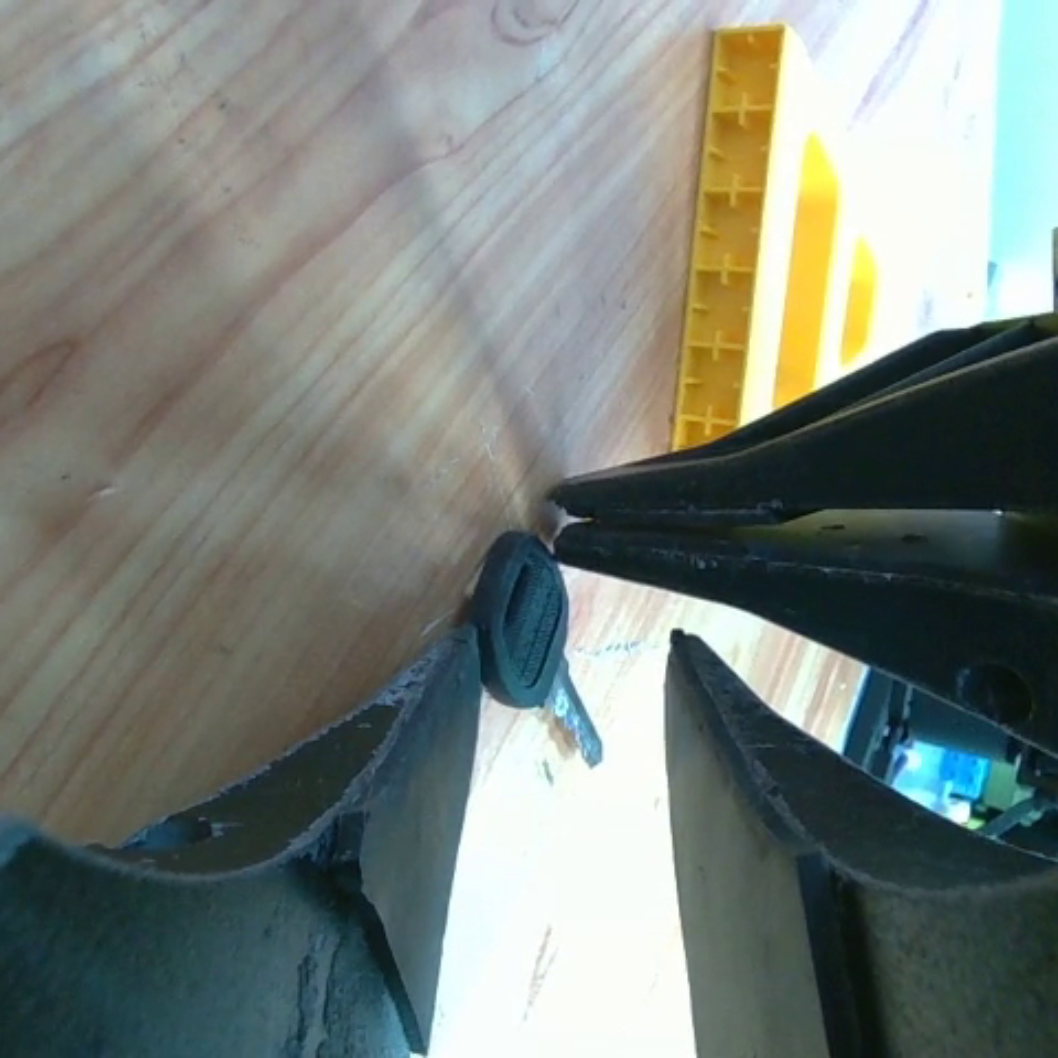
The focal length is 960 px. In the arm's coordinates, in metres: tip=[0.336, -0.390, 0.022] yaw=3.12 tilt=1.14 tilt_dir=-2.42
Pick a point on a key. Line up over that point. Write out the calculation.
Key: at (519, 600)
Spot straight below the gripper: (563, 649)
Offset right in the picture ≈ 0.005 m (as if seen from straight overhead; perspective puts the point's pixel left of the landing spot)
Offset up in the picture ≈ 0.005 m
Picture right, in the arm's axes = (cos(yaw), sin(yaw)) = (cos(3.12), sin(3.12)) = (-1.000, 0.022)
Picture up, in the arm's axes = (-sin(yaw), cos(yaw)) = (-0.022, -1.000)
Move = offset right · picture right + offset up · picture up = 0.005 · (-1.000, 0.022) + 0.005 · (-0.022, -1.000) = (-0.005, -0.005) m
New position = tip + move = (0.336, -0.390) + (-0.005, -0.005) = (0.331, -0.395) m
Length of the move = √((-0.005)² + (-0.005)²) = 0.007 m
Lined up before moving (within 0.02 m)? 0.007 < 0.02, so yes
